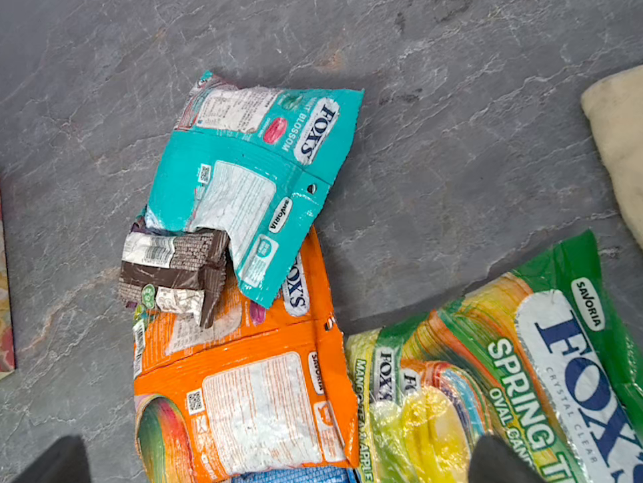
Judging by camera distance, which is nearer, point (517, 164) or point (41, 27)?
point (517, 164)

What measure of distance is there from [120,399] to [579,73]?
1.208 feet

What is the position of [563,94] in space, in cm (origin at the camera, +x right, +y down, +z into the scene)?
(13.8, -8.0, 26.9)

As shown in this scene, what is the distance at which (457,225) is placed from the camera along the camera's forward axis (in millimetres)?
276

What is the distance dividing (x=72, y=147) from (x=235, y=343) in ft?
0.894

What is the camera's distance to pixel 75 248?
38.0 cm

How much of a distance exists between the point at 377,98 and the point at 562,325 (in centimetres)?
16.8

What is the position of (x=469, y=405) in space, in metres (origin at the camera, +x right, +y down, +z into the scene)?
(0.069, 0.071, 0.227)

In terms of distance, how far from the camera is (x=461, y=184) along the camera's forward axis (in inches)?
10.98

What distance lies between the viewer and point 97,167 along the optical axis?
389mm

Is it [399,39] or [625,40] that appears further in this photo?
[399,39]

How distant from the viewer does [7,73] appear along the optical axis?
1.544 ft

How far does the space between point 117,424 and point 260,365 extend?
14.9cm

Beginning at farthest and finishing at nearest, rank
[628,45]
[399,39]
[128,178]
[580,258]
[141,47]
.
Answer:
[141,47]
[128,178]
[399,39]
[628,45]
[580,258]

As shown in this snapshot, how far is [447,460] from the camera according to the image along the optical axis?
229mm

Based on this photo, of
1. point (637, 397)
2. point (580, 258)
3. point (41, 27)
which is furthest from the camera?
point (41, 27)

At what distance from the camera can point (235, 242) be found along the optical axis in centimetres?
26.1

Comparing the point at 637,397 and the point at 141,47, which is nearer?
the point at 637,397

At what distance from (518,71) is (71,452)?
0.288 metres

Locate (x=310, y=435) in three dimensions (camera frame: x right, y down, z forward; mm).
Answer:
(-7, 97, 252)

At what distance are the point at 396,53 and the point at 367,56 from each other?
0.021 metres

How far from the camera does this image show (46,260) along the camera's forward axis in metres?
0.390

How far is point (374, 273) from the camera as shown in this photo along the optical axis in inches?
11.31
